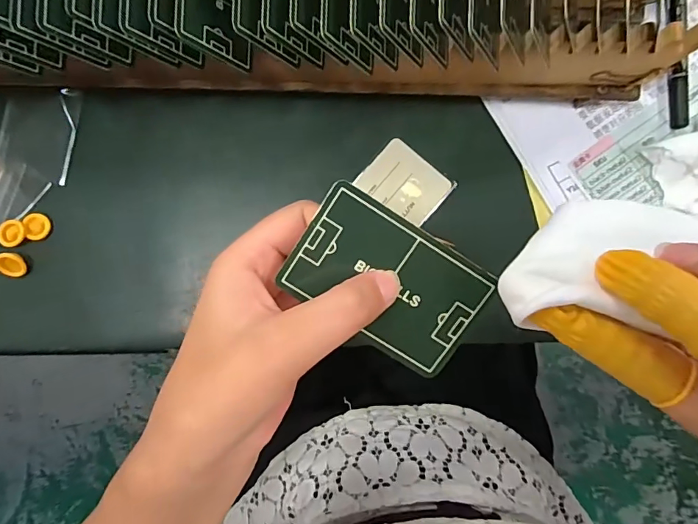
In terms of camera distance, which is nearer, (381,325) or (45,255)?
(381,325)

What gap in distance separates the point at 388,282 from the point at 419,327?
2.7 centimetres

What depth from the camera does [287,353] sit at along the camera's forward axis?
16.5cm

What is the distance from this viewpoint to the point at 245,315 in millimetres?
179

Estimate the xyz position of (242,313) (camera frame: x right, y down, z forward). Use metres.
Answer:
(-0.044, 0.021, 0.179)

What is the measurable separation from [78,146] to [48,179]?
0.034 m

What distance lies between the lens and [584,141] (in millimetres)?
327

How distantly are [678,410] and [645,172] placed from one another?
0.212 m

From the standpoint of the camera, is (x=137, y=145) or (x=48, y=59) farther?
(x=137, y=145)

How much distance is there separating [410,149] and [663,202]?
0.572 feet

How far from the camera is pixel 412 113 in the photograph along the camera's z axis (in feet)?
1.059

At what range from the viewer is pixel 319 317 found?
171 mm

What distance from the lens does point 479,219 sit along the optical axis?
0.331 meters

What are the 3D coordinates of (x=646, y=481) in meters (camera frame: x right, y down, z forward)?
(0.667, 0.497, 1.075)

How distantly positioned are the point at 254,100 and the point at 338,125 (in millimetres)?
64

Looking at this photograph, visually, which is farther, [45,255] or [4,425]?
[4,425]

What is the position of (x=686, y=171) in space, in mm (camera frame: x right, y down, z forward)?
(223, -60, 318)

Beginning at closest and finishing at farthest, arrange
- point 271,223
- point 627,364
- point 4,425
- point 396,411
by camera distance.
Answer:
point 627,364
point 271,223
point 396,411
point 4,425

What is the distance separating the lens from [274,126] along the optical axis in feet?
1.066

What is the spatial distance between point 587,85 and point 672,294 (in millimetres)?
209

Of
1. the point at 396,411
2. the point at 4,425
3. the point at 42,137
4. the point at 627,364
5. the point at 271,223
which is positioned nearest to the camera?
the point at 627,364

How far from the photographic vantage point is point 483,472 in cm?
38.7

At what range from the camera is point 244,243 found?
19.2 centimetres
